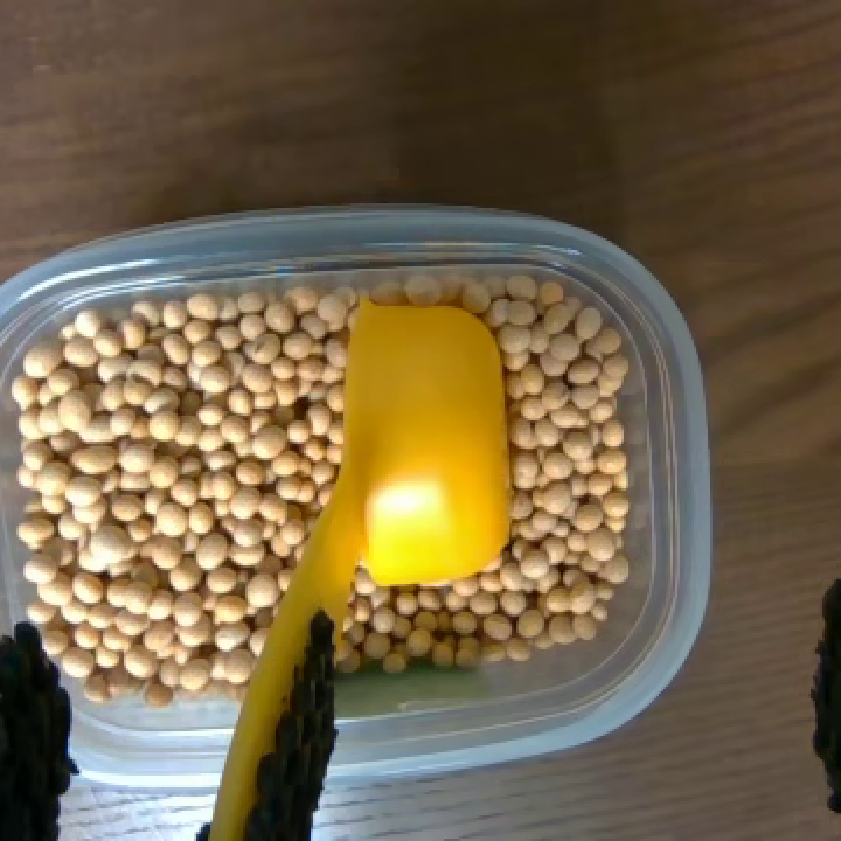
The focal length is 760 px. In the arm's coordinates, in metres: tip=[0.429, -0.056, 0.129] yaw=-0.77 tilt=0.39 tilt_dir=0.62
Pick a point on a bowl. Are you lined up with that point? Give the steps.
Bowl: at (428, 720)
Going straight down, the gripper lands at: (396, 570)
Gap right in the picture ≈ 0.008 m
Gap up in the picture ≈ -0.037 m
Picture right, in the arm's axes = (cos(yaw), sin(yaw)) = (cos(-0.77), sin(-0.77)) = (0.718, -0.696)
Picture up, in the arm's axes = (-sin(yaw), cos(yaw)) = (0.696, 0.718)
Move = gap right · picture right + gap up · picture up = 0.008 · (0.718, -0.696) + (-0.037) · (0.696, 0.718) = (-0.020, -0.032) m
Goal = tip + move = (0.429, -0.056) + (-0.020, -0.032) = (0.409, -0.088) m
Distance to move = √((-0.020)² + (-0.032)²) = 0.038 m
Lined up (within 0.02 m)? 0.038 ≥ 0.02, so no
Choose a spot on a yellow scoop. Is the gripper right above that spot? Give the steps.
Yellow scoop: at (416, 510)
Going straight down, the gripper lands at: (396, 570)
Gap right in the picture ≈ 0.004 m
Gap up in the picture ≈ 0.013 m
Picture right, in the arm's axes = (cos(yaw), sin(yaw)) = (cos(-0.77), sin(-0.77)) = (0.718, -0.696)
Picture up, in the arm's axes = (-sin(yaw), cos(yaw)) = (0.696, 0.718)
Move = gap right · picture right + gap up · picture up = 0.004 · (0.718, -0.696) + 0.013 · (0.696, 0.718) = (0.012, 0.007) m
Goal = tip + move = (0.429, -0.056) + (0.012, 0.007) = (0.441, -0.049) m
Distance to move = √(0.012² + 0.007²) = 0.014 m
Lined up (within 0.02 m)? 0.014 < 0.02, so yes
